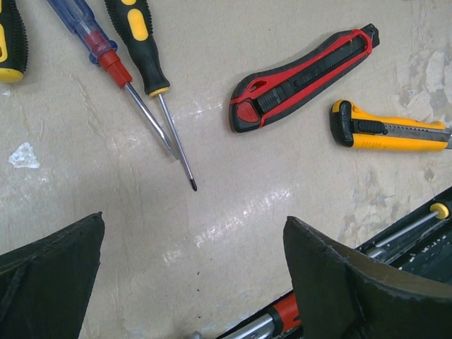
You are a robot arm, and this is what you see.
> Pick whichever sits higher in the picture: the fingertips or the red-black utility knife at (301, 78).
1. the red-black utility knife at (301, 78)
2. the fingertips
1
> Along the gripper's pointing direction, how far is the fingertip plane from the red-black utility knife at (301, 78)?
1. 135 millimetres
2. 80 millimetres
1
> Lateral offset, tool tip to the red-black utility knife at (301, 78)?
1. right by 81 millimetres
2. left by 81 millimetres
1
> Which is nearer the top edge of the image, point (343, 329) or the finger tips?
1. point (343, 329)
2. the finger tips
2
